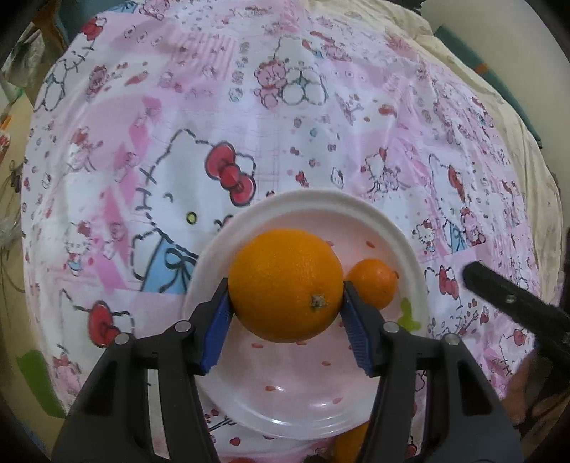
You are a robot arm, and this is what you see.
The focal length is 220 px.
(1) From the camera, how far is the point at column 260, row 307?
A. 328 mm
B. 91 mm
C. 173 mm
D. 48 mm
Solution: B. 91 mm
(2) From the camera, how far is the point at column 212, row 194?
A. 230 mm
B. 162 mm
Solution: B. 162 mm
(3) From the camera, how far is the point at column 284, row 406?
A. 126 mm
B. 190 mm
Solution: A. 126 mm
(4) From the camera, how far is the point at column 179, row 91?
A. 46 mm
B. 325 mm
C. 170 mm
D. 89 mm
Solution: C. 170 mm
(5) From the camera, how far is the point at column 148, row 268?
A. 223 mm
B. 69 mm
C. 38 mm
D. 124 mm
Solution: D. 124 mm
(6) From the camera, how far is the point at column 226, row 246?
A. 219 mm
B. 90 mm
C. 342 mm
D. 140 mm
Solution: D. 140 mm
